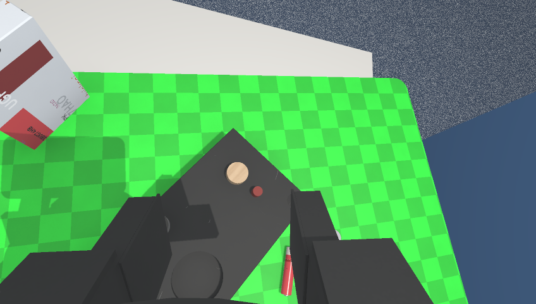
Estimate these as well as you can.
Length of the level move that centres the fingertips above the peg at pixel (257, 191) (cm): 6
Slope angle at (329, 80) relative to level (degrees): 0
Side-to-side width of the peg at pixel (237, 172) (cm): 2
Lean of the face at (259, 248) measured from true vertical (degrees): 90
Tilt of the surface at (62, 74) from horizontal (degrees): 90
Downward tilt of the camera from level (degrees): 68
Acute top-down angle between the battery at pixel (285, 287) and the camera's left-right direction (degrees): 81
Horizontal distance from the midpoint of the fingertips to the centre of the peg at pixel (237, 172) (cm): 6
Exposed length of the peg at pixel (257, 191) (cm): 1
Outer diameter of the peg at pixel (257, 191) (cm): 1
